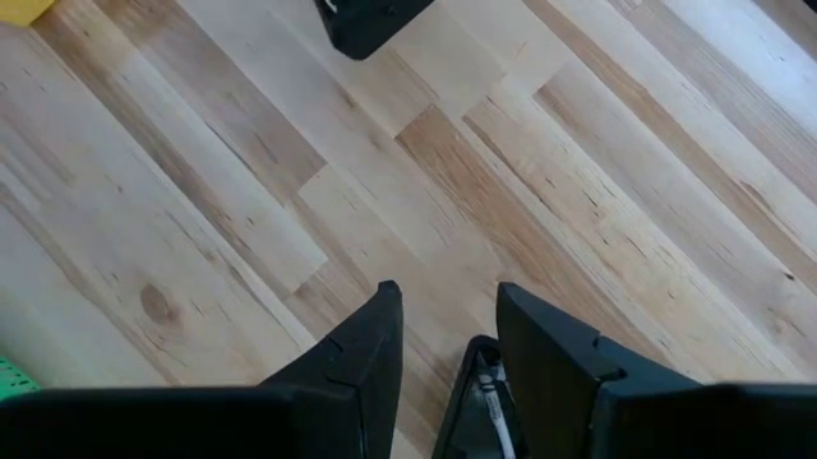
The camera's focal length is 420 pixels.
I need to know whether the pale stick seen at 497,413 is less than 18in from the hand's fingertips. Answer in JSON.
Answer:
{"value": true}
